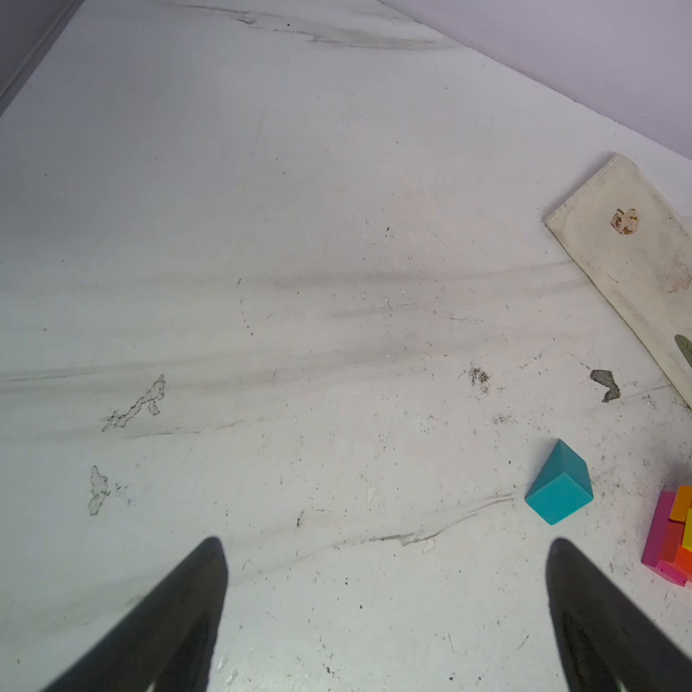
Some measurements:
Tap the teal block at (560, 493) on its side farthest from the orange block at (691, 498). Does it scoot right or left as the camera sees it? Return JSON.
Answer: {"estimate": "right"}
If a vertical crop line were drawn between the orange block at (691, 498) and the teal block at (560, 493), which side, right or left, should you keep to retain the orange block at (691, 498)? Return JSON.
Answer: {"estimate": "right"}
